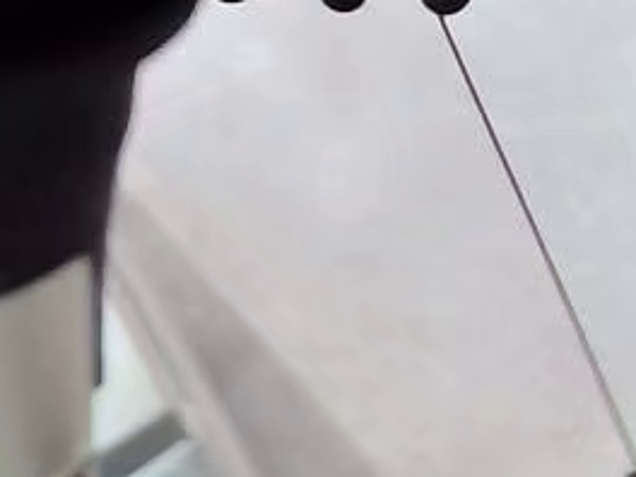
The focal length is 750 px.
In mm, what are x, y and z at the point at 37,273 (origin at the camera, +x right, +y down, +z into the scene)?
(-26, 3, 79)

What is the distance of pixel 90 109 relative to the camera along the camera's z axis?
7.1cm

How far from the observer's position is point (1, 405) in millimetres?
83

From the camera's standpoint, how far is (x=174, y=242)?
688 millimetres

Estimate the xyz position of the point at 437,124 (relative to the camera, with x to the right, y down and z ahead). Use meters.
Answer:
(0.120, -0.116, 0.746)

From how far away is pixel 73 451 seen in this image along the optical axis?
0.094 metres

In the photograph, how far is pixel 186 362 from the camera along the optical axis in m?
0.711

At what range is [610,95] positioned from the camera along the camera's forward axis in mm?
798

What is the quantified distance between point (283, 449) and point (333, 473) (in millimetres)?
61

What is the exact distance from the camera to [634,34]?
2.607 ft

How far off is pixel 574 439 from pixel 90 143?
876 mm

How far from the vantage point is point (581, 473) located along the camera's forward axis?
86.5cm

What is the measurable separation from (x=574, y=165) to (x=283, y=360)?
37.3 centimetres

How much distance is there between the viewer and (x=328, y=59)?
0.703m

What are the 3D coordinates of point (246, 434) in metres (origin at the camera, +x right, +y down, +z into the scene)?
(-0.061, 0.179, 0.741)
